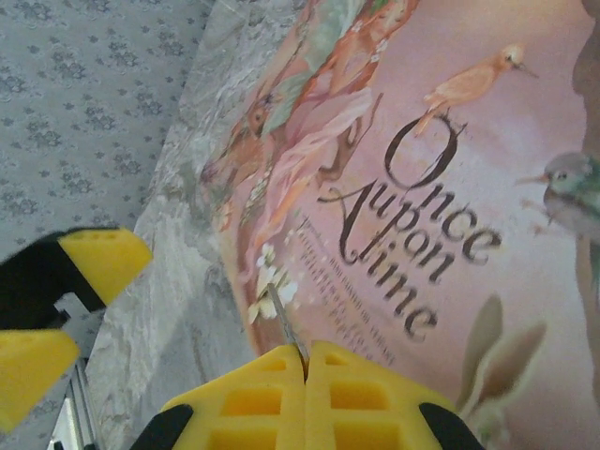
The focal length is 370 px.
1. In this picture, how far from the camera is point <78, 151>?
58 cm.
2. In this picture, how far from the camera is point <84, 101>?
58 cm.
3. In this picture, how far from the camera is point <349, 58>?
16 cm.
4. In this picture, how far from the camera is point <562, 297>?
8 cm.
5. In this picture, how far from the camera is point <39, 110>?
54 cm.
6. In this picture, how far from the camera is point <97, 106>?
59 cm.
